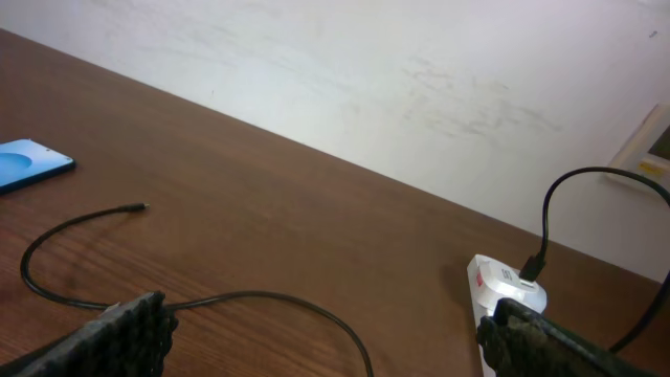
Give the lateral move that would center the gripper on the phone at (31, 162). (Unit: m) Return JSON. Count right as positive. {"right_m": -0.321}
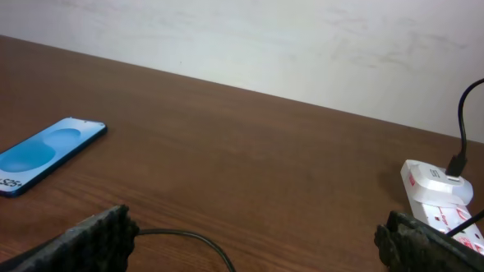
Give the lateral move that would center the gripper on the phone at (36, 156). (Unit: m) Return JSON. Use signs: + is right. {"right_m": -0.286}
